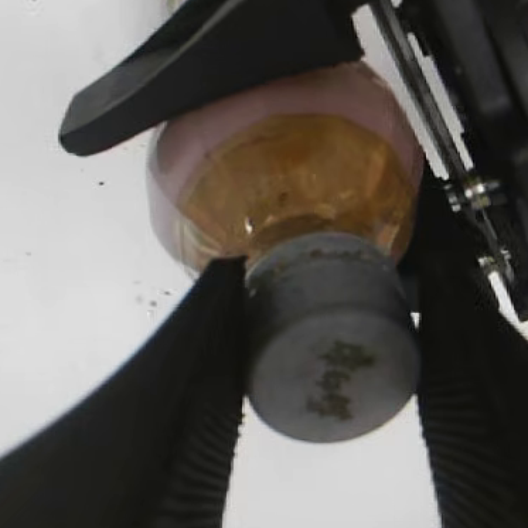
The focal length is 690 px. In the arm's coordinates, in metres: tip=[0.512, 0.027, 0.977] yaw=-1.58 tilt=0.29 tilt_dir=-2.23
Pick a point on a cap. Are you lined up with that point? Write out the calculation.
Cap: at (331, 360)
Spot straight below the gripper: (334, 315)
Gap right in the picture ≈ -0.005 m
Gap up in the picture ≈ 0.008 m, ignoring height (the point only appears below the landing spot because of the viewpoint)
Picture right, in the arm's axes = (cos(yaw), sin(yaw)) = (cos(-1.58), sin(-1.58)) = (-0.009, -1.000)
Picture up, in the arm's axes = (-sin(yaw), cos(yaw)) = (1.000, -0.009)
Move = gap right * picture right + gap up * picture up = -0.005 * (-0.009, -1.000) + 0.008 * (1.000, -0.009) = (0.008, 0.005) m
Goal = tip + move = (0.512, 0.027) + (0.008, 0.005) = (0.520, 0.032) m
Distance to move = sqrt(0.008^2 + 0.005^2) = 0.009 m
Lined up (within 0.02 m)? 0.009 < 0.02, so yes
